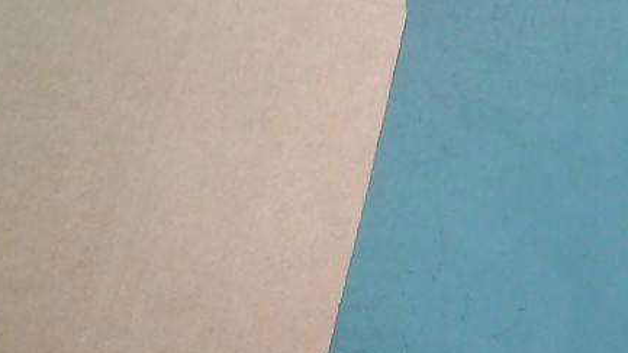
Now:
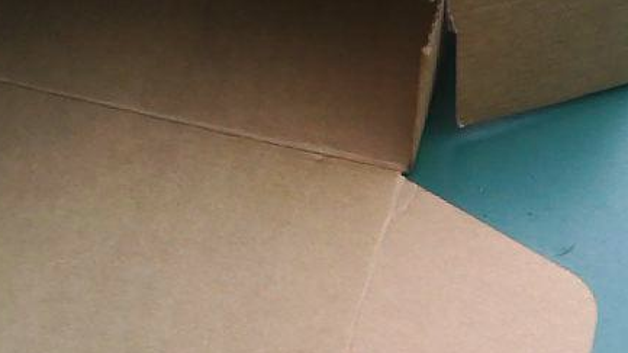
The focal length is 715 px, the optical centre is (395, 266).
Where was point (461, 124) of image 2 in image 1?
hidden
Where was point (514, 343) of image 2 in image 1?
[298, 325]
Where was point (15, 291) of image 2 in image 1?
out of view
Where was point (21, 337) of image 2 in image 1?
out of view
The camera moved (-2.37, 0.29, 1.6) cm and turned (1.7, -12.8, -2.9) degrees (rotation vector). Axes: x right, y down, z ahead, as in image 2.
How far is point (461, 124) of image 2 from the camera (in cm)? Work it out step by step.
In image 1: hidden, so can't triangulate
Estimated depth ≈ 33.2 cm
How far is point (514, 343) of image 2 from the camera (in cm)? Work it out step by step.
In image 1: (298, 325)
Lens distortion: small
With the camera's turn undone = (298, 325) rotated by (-1.7, 12.8, 2.9) degrees = (455, 345)
Disparity in x = 455 - 514 = -59 px
Pixels from centre = 455 - 395 = 60 px
Depth = (focal length · move right - pixels from centre · move ahead) / disparity = (715 · (-2.37) - 60 · 1.6) / (-59) = (-1694.55 - 96) / (-59) = -1790.55 / (-59) = 30.3 cm
